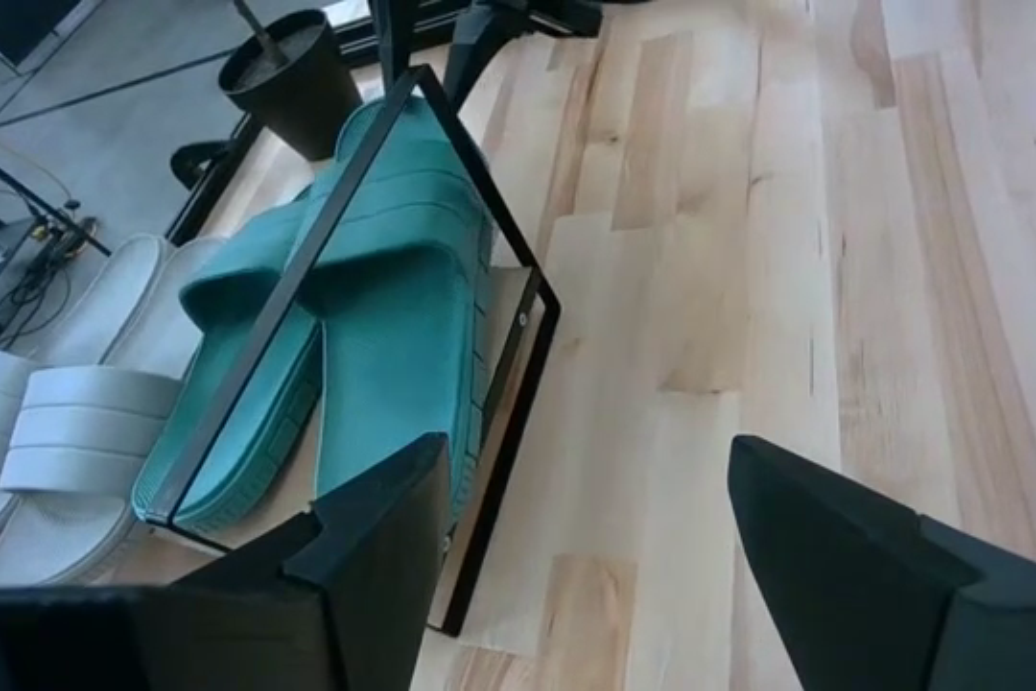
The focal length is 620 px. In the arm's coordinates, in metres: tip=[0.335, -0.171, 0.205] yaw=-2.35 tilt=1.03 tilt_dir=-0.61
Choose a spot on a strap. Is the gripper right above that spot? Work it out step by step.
Strap: pixel (79, 471)
Spot straight below the gripper: (691, 673)
Error right in the image ≈ -0.306 m
Error up in the image ≈ 0.102 m
Image right, in the arm's axes = (cos(yaw), sin(yaw)) = (cos(-2.35), sin(-2.35)) = (-0.703, -0.711)
Image up, in the arm's axes = (-sin(yaw), cos(yaw)) = (0.711, -0.703)
Move = error right * image right + error up * image up = -0.306 * (-0.703, -0.711) + 0.102 * (0.711, -0.703) = (0.288, 0.146) m
Goal = tip + move = (0.335, -0.171) + (0.288, 0.146) = (0.623, -0.025) m
Length of the move = sqrt(0.288^2 + 0.146^2) = 0.323 m
Lined up (within 0.02 m)? 0.323 >= 0.02, so no
